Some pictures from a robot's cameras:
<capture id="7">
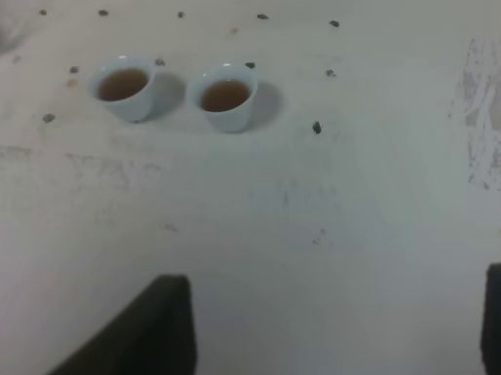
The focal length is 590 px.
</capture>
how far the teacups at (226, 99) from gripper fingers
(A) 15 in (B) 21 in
(A) 15 in

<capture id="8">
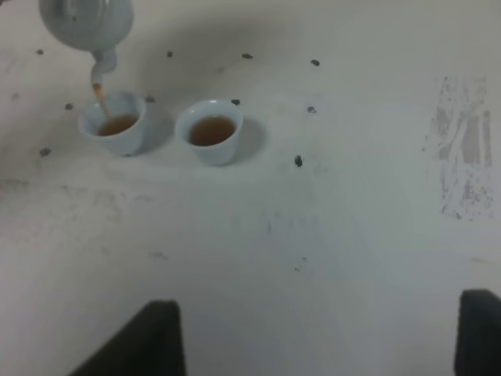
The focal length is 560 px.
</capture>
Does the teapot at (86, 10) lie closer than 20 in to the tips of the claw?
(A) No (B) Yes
(B) Yes

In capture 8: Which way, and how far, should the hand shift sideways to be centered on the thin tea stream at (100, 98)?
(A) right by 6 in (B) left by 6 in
(B) left by 6 in

